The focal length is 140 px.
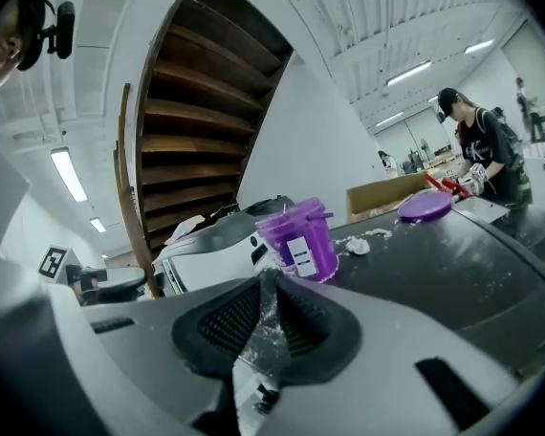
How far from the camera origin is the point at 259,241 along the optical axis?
735mm

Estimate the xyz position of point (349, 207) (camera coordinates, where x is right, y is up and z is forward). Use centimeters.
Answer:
(48.3, 5.8, 84.5)

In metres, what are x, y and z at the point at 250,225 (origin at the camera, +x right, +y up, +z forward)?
(-0.111, -0.038, 0.737)

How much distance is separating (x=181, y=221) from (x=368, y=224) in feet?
5.643

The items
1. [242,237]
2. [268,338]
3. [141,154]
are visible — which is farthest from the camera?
[141,154]

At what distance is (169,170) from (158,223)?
0.589 m

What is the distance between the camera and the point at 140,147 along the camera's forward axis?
69.3cm

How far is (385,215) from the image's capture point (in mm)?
425

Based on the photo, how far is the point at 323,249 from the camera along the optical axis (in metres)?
0.283

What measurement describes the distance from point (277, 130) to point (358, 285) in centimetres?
165.2

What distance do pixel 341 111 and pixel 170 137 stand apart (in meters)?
1.623

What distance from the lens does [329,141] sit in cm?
130.7

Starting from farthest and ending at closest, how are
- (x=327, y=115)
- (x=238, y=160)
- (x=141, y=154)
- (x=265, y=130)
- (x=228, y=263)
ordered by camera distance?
(x=238, y=160)
(x=265, y=130)
(x=327, y=115)
(x=141, y=154)
(x=228, y=263)

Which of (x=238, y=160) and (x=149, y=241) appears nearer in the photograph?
(x=149, y=241)

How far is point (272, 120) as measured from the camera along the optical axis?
1.429m

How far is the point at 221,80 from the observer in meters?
0.910

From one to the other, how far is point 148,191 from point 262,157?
127.8cm

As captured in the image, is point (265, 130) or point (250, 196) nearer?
point (265, 130)

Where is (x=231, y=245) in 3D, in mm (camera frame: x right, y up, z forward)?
(-167, -114, 580)

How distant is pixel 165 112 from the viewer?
70.6 centimetres

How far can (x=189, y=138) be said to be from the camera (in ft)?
3.480

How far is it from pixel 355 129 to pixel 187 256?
169.8 centimetres

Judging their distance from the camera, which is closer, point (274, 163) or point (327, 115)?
point (327, 115)
